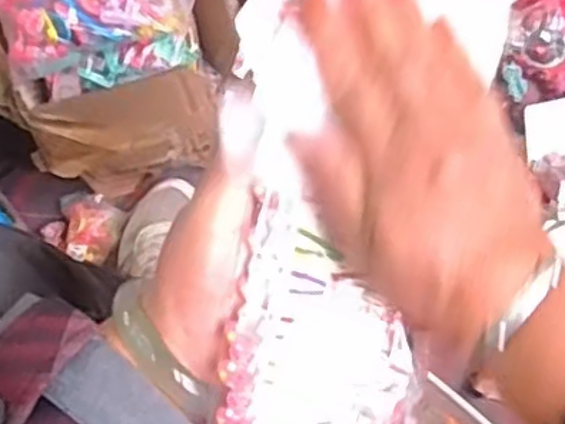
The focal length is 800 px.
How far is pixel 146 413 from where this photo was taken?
31.7 centimetres

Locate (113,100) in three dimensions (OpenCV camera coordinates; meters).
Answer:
(-0.137, -0.090, 0.661)

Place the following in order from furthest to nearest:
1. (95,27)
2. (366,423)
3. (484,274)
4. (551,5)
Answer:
1. (551,5)
2. (95,27)
3. (366,423)
4. (484,274)

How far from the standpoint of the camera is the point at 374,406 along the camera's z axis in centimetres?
33.5

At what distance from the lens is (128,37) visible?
62.7cm

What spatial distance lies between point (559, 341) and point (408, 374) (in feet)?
0.24

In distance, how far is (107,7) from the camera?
1.979ft

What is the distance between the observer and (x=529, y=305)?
29.6cm

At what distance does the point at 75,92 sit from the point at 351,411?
403 millimetres

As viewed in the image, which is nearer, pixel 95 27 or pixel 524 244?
pixel 524 244

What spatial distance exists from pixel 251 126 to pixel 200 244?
0.05 meters

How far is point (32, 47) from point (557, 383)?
462 millimetres

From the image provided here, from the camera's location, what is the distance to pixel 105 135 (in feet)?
2.21

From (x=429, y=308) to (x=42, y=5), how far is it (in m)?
0.42

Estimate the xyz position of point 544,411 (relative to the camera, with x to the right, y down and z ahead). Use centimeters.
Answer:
(9.6, 7.3, 28.6)

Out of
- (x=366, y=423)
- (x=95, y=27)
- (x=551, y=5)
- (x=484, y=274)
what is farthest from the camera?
(x=551, y=5)

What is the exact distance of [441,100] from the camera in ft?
1.05

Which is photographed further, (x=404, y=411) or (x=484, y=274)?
(x=404, y=411)

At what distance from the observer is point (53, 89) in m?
0.64

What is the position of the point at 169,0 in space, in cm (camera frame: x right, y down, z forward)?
(-8.6, -16.1, 62.0)

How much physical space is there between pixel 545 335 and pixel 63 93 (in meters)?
0.46

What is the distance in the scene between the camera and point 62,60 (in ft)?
2.06
